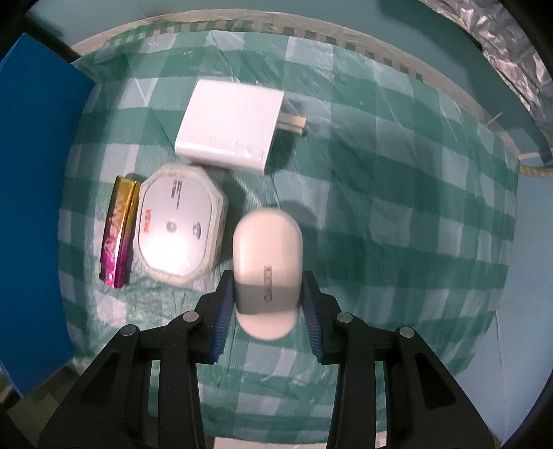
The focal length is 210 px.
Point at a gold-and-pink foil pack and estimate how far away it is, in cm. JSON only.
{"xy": [119, 238], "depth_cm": 12.1}
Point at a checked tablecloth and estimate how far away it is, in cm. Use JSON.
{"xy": [397, 214], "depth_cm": 12.7}
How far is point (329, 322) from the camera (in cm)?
7.3
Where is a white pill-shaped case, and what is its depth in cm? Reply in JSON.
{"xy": [267, 263], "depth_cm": 9.9}
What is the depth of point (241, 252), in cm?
9.8
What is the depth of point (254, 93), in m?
0.097
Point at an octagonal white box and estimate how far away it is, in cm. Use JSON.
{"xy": [180, 230], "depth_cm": 10.8}
